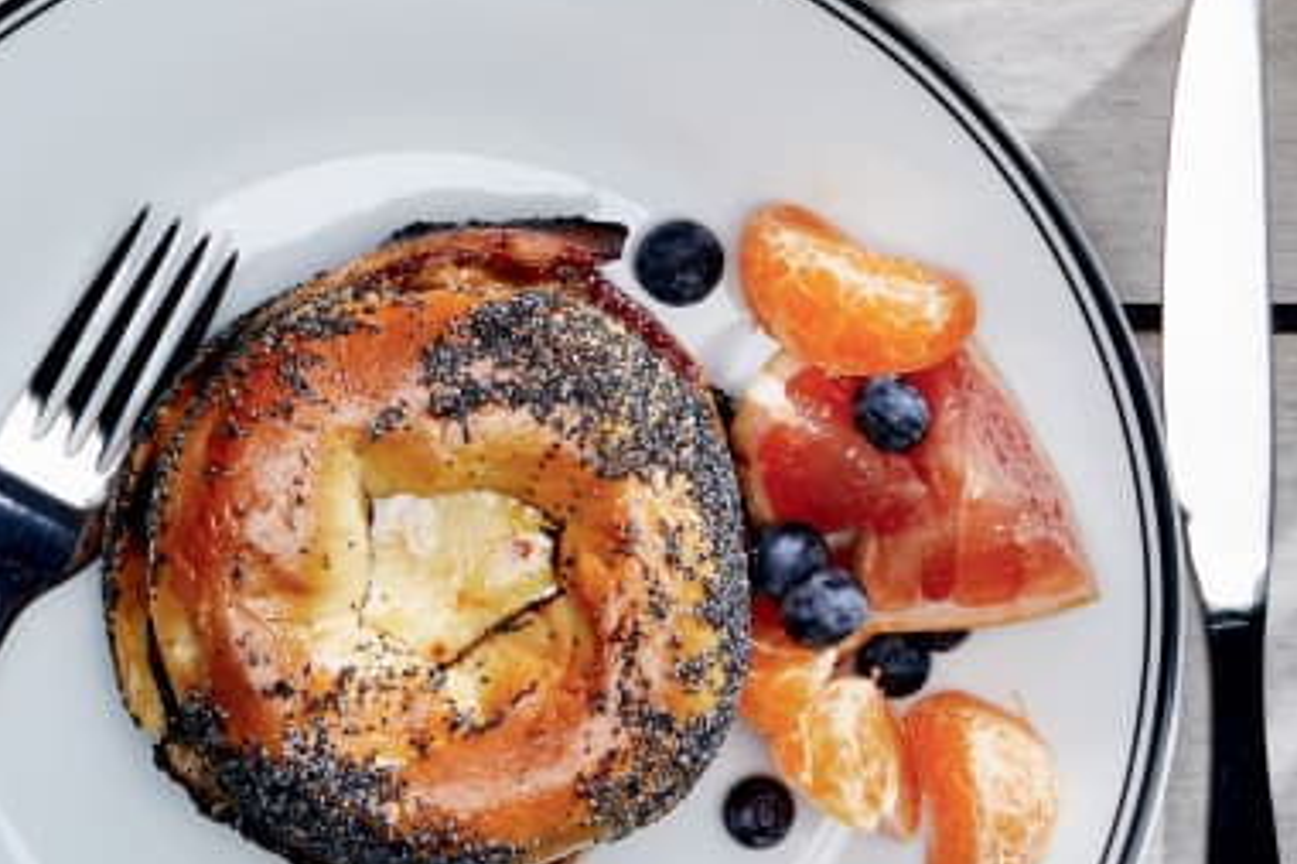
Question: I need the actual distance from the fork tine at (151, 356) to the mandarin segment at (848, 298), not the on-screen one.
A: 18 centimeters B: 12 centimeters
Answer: B

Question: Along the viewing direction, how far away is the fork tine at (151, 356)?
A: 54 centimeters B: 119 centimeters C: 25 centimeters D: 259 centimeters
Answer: A

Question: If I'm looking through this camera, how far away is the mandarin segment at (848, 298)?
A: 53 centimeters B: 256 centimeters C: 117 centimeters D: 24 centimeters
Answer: A

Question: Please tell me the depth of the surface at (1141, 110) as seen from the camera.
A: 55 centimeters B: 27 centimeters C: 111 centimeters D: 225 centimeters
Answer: A

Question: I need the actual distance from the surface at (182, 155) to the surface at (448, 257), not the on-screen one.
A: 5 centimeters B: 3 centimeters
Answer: A

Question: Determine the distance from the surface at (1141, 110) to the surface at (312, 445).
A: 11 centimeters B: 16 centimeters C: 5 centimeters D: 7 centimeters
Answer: B

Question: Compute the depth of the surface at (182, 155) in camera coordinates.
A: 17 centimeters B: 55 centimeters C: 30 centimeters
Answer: B

